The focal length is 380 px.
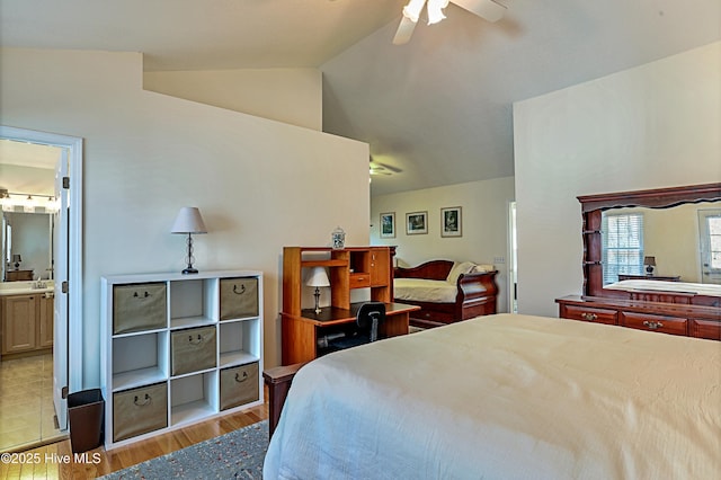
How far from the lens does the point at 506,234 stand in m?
5.85

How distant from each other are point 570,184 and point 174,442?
3960 mm

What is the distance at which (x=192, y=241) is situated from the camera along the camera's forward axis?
311 centimetres

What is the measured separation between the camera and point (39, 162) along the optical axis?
4465mm

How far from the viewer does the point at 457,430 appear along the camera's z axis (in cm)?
106

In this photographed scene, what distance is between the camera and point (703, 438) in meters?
0.94

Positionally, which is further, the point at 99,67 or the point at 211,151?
the point at 211,151

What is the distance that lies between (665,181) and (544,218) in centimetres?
101

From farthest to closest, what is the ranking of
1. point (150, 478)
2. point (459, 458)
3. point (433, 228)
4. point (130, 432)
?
point (433, 228), point (130, 432), point (150, 478), point (459, 458)

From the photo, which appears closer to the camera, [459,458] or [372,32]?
[459,458]

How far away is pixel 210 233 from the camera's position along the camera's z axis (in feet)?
10.6

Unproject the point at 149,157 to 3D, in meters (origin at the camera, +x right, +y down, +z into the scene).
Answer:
(-1.60, -0.63, 2.90)

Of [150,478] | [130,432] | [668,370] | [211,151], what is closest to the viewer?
[668,370]

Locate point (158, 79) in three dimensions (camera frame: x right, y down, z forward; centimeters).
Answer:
(-180, -143, 341)

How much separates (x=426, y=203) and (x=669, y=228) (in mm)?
4082

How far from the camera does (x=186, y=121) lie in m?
3.09

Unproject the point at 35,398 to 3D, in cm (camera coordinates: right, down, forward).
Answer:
(-273, 133, 323)

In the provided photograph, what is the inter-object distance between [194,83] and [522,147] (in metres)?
3.34

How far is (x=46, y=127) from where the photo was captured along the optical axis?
2500 millimetres

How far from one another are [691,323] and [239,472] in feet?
10.7

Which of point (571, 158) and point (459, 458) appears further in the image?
point (571, 158)

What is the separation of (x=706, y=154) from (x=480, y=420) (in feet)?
10.8

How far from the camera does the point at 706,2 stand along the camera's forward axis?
2684 millimetres
